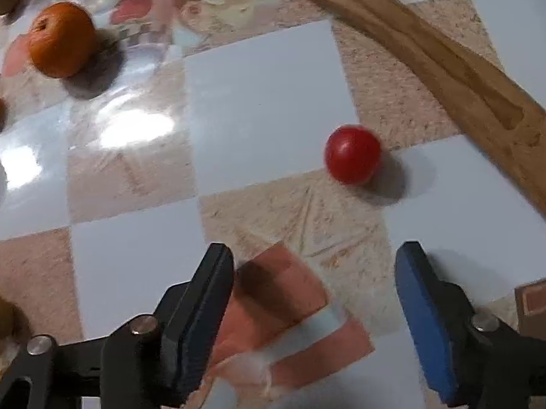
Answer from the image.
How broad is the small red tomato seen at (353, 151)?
0.018 metres
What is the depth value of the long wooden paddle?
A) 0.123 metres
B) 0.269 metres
A
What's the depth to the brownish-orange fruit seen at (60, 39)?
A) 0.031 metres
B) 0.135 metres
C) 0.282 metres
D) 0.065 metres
B
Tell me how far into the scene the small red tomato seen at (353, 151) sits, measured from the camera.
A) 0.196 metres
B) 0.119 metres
B
